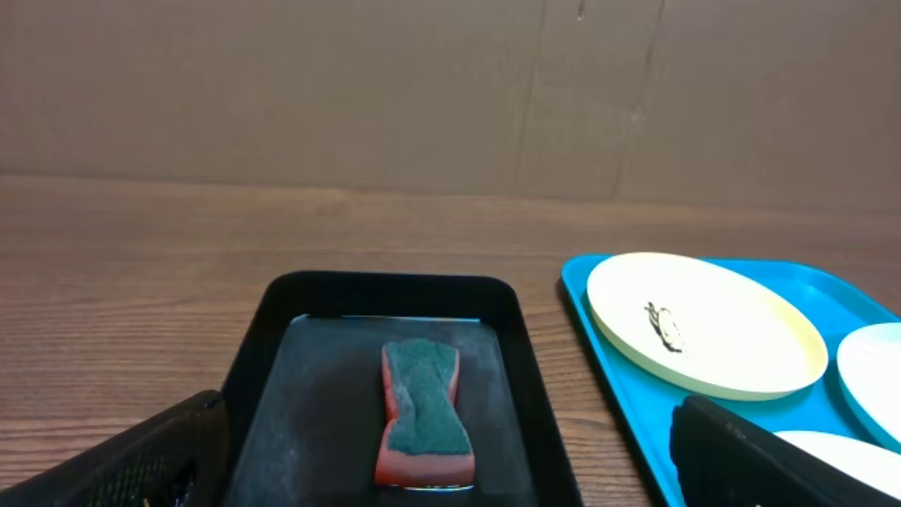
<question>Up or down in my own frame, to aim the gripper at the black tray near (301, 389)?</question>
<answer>Down.</answer>
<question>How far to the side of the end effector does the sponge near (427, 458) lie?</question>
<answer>Left by 1.3 cm.</answer>
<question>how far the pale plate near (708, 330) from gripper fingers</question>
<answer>~37.1 cm.</answer>
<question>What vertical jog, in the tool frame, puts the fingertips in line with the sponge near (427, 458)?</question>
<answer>Down by 13.0 cm.</answer>
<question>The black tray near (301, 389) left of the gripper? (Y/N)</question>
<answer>Y.</answer>
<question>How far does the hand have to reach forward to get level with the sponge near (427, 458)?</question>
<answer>~9.8 cm.</answer>
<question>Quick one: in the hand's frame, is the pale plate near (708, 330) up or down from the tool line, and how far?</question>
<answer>Down by 15.8 cm.</answer>
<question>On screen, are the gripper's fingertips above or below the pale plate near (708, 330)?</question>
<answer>Below.</answer>
